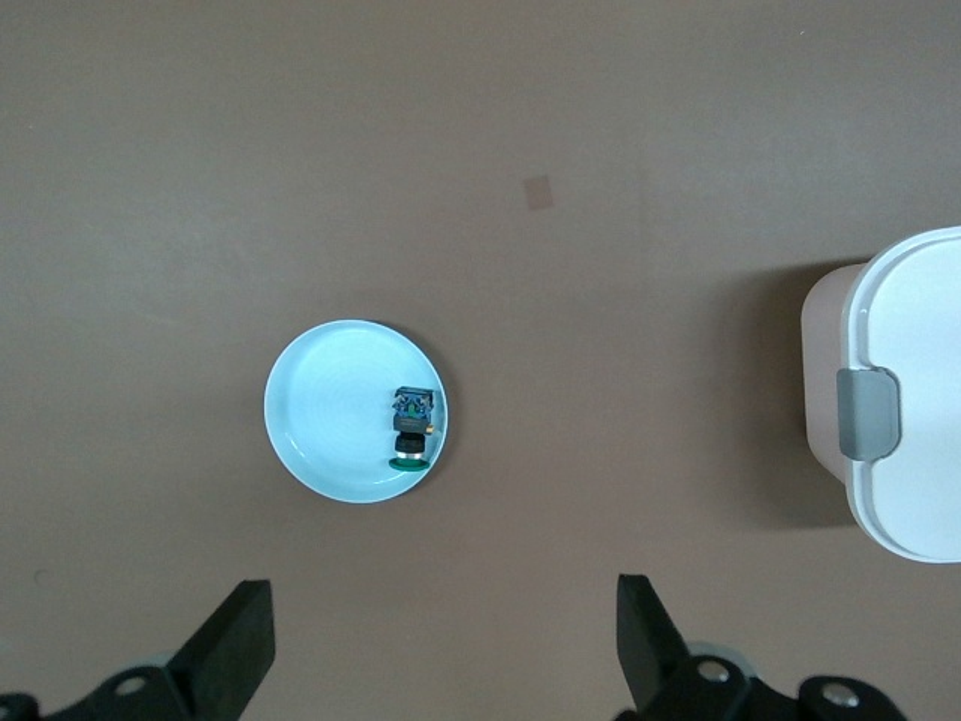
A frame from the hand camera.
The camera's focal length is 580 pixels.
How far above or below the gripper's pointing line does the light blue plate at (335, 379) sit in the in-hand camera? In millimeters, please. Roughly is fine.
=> Up: 13 mm
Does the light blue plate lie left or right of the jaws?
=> Left
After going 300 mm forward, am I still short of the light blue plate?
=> Yes
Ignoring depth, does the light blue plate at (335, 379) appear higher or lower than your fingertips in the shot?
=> Higher
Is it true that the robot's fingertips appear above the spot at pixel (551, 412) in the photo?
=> No
